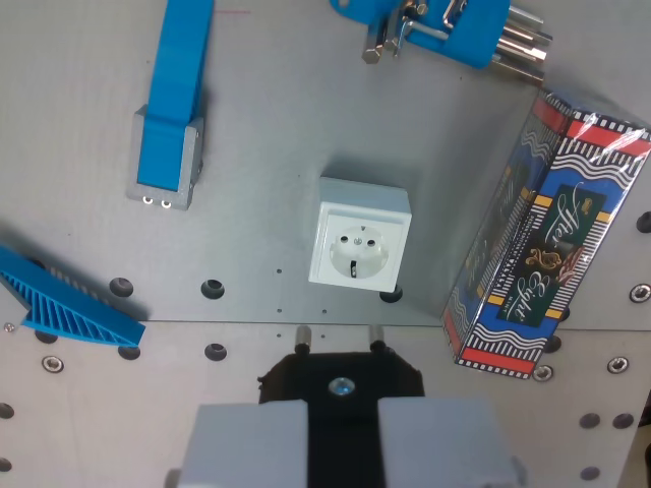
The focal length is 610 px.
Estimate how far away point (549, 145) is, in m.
0.377
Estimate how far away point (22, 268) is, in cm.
44.6
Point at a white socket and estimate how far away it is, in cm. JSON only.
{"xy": [360, 235], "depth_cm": 42.2}
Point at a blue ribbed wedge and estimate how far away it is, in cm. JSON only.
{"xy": [67, 305], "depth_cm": 45.0}
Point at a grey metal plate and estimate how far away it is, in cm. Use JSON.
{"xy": [264, 154], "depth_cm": 43.0}
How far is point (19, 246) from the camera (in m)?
0.460
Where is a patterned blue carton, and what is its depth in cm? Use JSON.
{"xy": [545, 239], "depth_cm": 39.8}
